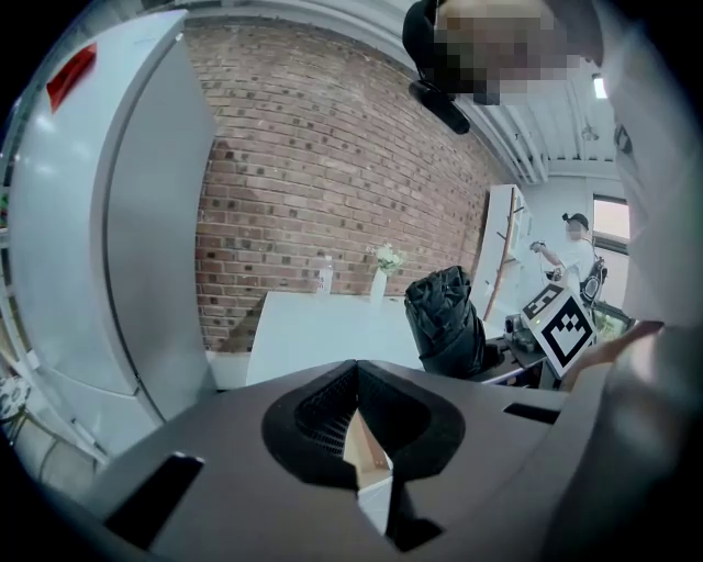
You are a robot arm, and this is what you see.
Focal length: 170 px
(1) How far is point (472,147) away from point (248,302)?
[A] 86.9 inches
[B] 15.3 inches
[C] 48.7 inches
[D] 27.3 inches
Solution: A
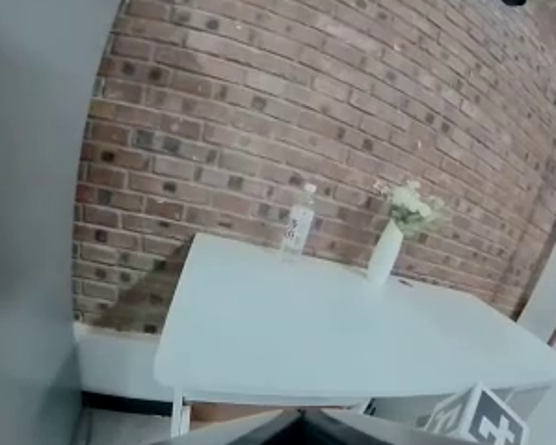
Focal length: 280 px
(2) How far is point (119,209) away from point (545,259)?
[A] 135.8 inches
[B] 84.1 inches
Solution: B
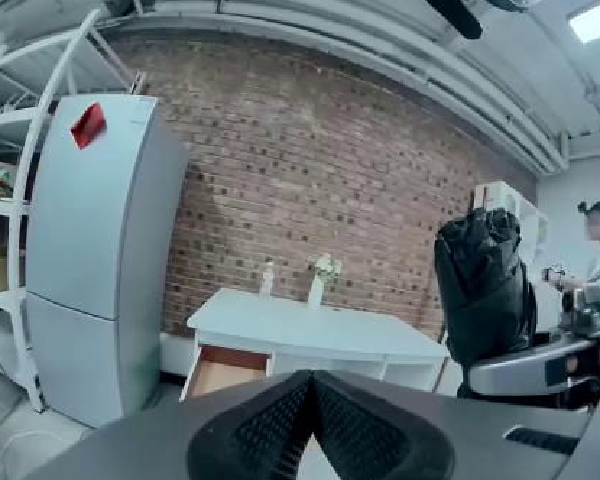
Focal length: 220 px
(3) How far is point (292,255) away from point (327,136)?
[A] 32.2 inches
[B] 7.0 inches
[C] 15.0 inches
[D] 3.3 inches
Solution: A
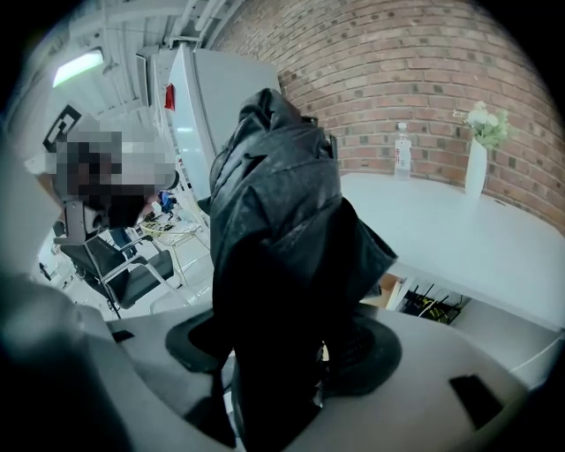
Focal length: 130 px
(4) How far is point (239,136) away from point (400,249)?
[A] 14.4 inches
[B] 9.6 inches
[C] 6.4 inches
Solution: B
